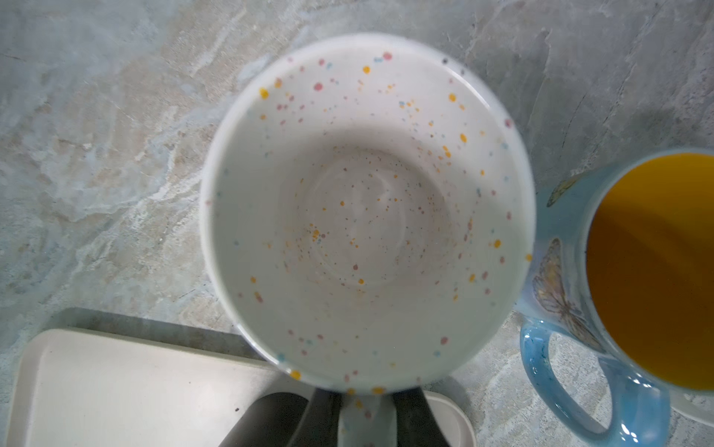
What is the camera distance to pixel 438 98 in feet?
0.238

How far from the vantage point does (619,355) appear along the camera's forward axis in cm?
9.2

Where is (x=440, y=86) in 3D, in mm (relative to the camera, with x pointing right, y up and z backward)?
(20, 34, -69)

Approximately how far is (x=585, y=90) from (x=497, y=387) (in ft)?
0.798

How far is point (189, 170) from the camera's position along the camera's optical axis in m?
0.229

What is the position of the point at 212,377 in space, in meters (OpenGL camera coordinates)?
(-0.130, -0.124, -0.211)

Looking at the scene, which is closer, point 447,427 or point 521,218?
point 521,218

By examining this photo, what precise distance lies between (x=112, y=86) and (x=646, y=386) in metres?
0.420

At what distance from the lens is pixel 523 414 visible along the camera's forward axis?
0.653 feet

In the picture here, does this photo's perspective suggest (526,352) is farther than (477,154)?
Yes

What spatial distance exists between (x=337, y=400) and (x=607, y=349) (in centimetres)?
10.3

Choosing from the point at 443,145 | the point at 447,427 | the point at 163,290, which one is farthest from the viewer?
the point at 163,290

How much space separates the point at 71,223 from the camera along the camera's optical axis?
232 millimetres

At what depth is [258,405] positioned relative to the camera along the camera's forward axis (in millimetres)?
196

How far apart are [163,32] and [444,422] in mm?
408

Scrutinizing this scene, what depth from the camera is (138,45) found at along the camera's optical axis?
240 mm

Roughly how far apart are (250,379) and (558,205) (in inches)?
9.65

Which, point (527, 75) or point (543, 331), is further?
point (527, 75)

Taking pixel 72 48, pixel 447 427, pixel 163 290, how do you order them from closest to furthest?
1. pixel 447 427
2. pixel 163 290
3. pixel 72 48

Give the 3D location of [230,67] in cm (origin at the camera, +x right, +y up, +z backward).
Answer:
(-12.7, 13.2, -23.3)

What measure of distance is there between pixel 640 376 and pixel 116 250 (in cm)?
35.6

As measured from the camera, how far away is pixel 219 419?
209 mm

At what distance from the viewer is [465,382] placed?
7.98 inches
